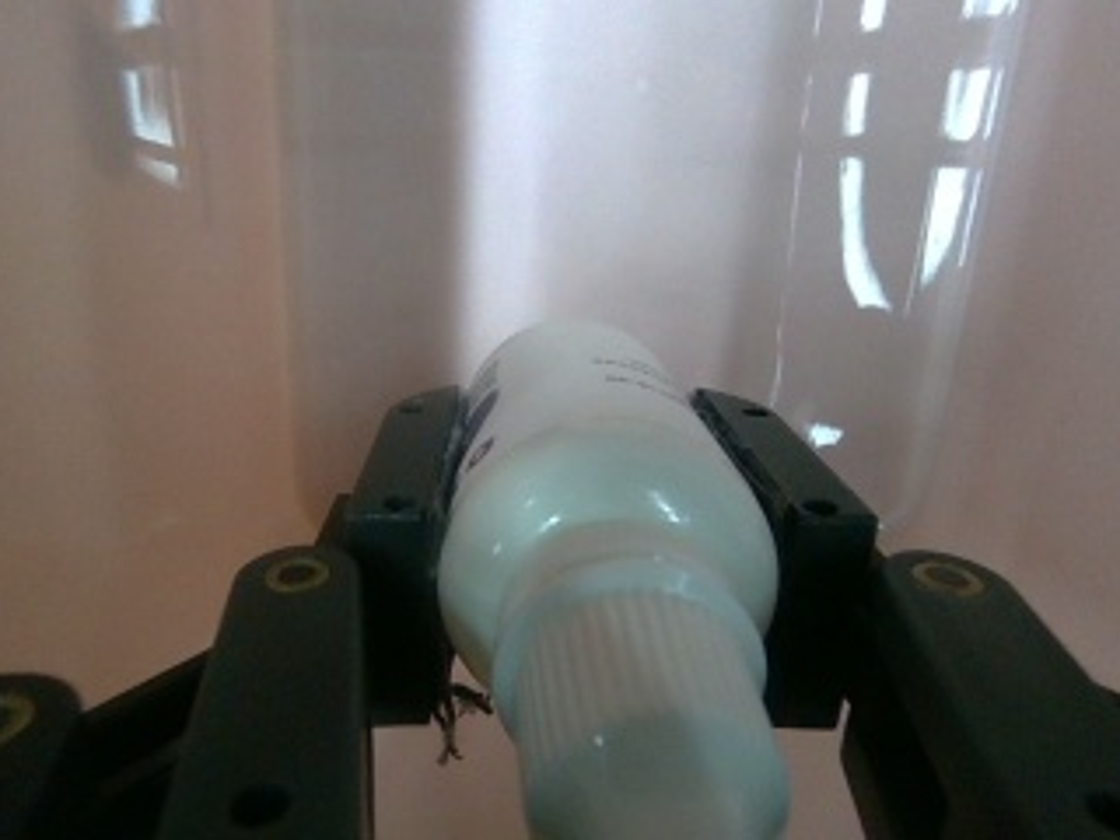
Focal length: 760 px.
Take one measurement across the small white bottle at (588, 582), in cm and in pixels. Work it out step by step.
Real size ≈ 3.3 cm
Edge pixels: (439, 590), (774, 574)
Size in the image = √((774 - 439)² + (590 - 574)²) = 335 px
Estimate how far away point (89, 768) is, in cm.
6.1
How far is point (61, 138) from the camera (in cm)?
14.5
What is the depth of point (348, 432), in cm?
16.5
